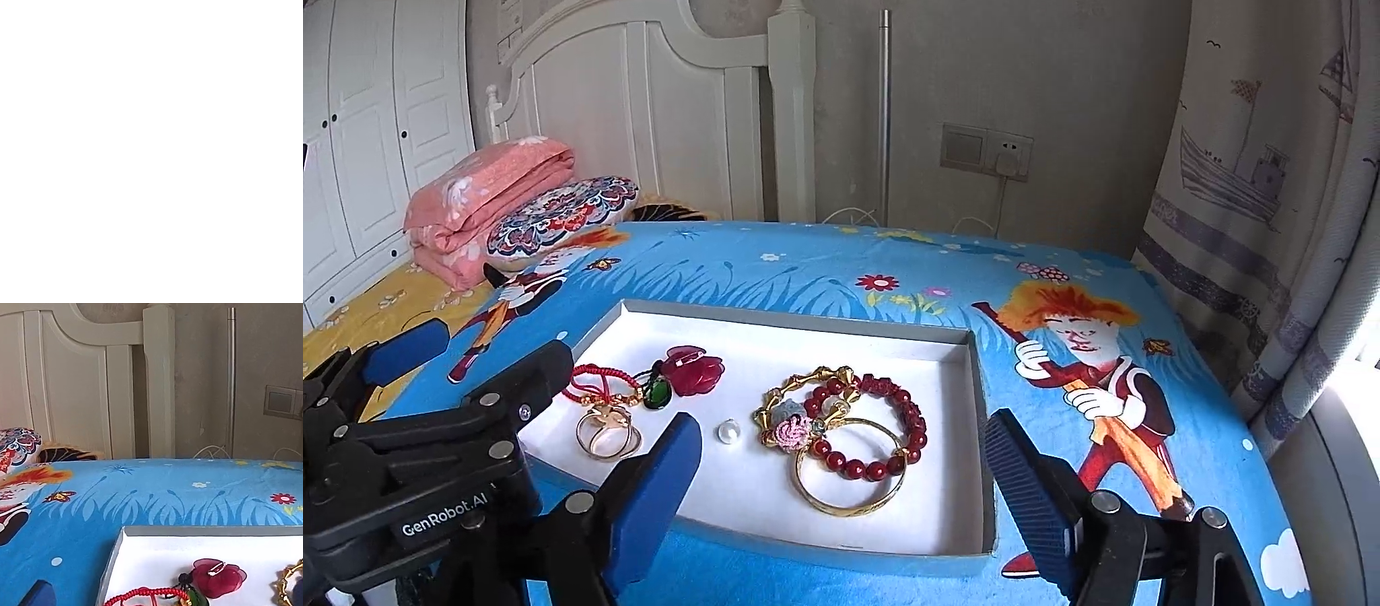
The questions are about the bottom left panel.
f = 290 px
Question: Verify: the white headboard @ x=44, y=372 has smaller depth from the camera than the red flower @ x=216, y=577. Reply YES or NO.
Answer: NO

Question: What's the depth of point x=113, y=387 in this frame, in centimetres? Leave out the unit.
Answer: 85.5

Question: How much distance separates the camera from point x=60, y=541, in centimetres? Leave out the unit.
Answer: 32.0

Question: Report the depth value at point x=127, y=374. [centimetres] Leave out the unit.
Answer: 82.7

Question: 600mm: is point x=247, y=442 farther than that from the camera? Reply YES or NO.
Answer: YES

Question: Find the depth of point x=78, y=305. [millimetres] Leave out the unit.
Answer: 839

